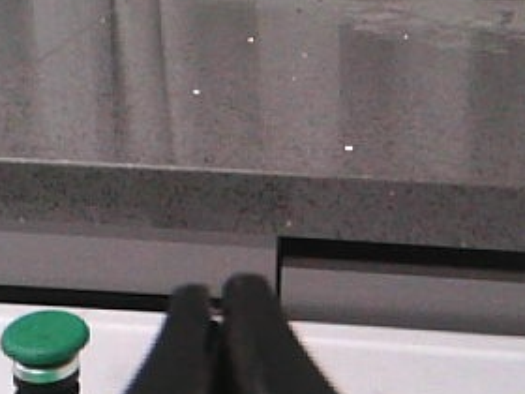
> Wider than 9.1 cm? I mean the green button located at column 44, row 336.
No
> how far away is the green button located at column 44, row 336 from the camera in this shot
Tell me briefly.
About 40.1 cm.
